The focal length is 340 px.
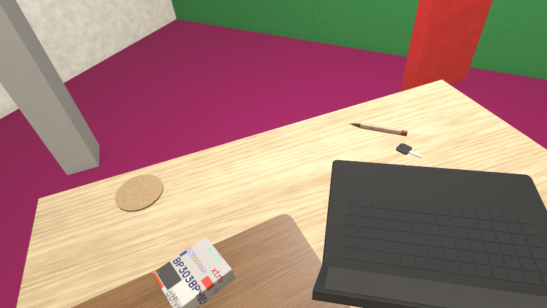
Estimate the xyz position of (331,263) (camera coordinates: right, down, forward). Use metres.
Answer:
(0.080, 0.153, 0.470)

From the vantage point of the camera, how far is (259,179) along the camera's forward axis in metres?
0.614

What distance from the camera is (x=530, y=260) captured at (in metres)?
0.450

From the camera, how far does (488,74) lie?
227.9cm

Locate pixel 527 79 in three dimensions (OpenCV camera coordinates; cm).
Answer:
(165.6, -48.7, 220.1)

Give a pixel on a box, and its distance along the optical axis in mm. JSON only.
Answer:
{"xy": [194, 275], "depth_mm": 456}

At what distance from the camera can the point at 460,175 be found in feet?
1.861

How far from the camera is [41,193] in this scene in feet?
5.891

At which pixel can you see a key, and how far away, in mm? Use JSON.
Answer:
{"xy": [406, 150], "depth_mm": 636}

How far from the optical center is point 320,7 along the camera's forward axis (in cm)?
263.0

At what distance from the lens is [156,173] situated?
0.649m

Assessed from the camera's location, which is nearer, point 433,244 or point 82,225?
point 433,244

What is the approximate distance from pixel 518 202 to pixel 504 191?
0.024 metres

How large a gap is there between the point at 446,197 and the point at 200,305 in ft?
1.330

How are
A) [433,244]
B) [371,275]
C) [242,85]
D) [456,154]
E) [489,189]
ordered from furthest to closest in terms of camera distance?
1. [242,85]
2. [456,154]
3. [489,189]
4. [433,244]
5. [371,275]

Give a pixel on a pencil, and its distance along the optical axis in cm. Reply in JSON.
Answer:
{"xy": [381, 129], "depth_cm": 67.7}

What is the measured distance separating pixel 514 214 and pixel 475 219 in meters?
0.060

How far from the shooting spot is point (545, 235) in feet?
1.559

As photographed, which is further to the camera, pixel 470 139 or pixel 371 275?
pixel 470 139

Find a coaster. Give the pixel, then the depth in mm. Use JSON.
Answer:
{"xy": [139, 193], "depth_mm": 608}

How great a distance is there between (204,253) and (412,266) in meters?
0.286
